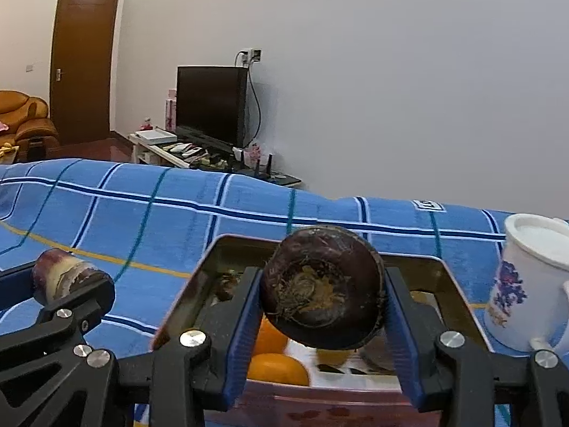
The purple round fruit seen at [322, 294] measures 4.1 cm across.
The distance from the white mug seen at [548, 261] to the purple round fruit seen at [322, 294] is 18.8 cm.
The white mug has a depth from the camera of 19.1 cm.
